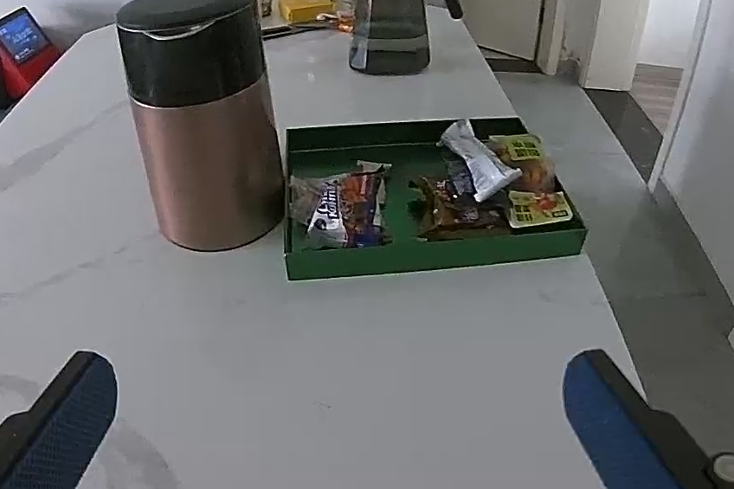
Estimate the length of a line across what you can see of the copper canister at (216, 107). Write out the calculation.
Physical size ≈ 12.7 cm
Edge pixels: (134, 120), (270, 100)
Apparent size = sqrt((270 - 134)^2 + (120 - 100)^2) = 137 px
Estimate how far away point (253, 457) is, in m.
0.356
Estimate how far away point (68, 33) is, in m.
1.249
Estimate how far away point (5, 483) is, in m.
0.065
